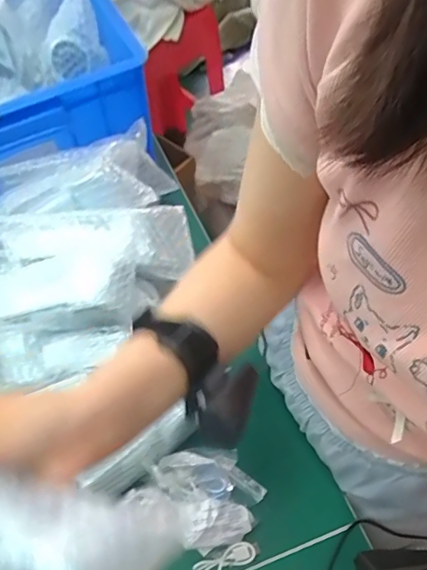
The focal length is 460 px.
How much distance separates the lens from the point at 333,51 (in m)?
0.217

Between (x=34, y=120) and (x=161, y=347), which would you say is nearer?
(x=161, y=347)

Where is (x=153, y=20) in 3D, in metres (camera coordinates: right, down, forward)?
(-0.154, -0.617, 1.348)

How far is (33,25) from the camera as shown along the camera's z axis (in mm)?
749

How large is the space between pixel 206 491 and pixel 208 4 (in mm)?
1380

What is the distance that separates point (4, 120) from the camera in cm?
58.5

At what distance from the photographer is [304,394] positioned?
0.422 meters

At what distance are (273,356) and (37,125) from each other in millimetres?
391

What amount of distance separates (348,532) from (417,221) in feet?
1.195

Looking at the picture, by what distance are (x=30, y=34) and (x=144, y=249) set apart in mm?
427

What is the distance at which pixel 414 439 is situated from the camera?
328 millimetres

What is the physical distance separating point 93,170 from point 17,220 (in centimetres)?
9.8

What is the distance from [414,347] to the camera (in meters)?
0.233

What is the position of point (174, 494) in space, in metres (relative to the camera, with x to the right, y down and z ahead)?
(-0.040, 0.216, 0.435)

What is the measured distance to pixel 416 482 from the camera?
15.20 inches

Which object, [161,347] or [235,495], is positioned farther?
[235,495]

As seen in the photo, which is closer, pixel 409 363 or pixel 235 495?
pixel 409 363

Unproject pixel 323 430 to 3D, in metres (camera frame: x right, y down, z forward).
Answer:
(0.102, 0.139, 0.415)

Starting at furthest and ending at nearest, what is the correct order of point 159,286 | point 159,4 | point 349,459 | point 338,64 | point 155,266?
1. point 159,4
2. point 159,286
3. point 155,266
4. point 349,459
5. point 338,64

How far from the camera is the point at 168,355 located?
29.1cm

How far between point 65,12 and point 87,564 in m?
0.709

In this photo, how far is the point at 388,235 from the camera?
223 millimetres

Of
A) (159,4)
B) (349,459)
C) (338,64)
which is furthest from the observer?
(159,4)
